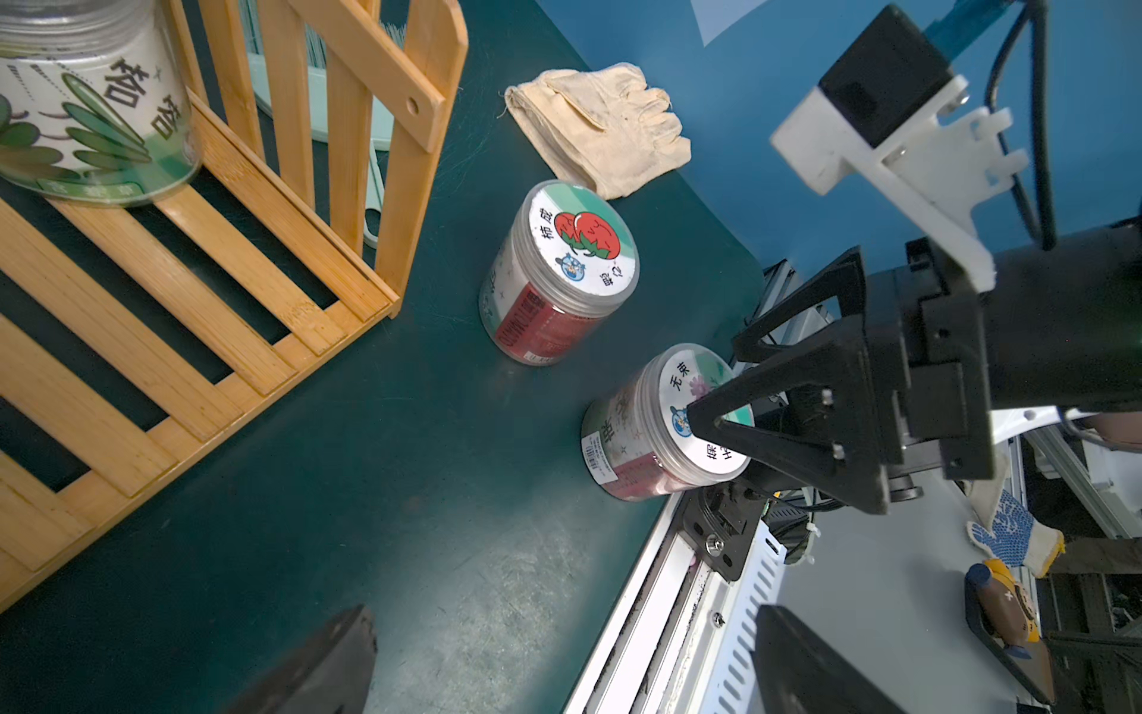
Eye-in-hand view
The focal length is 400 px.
Give me the width of the container near (561, 278), please.
a) 0.047m
b) 0.077m
c) 0.029m
b
the depth at the container near (561, 278)?
a) 0.450m
b) 0.223m
b
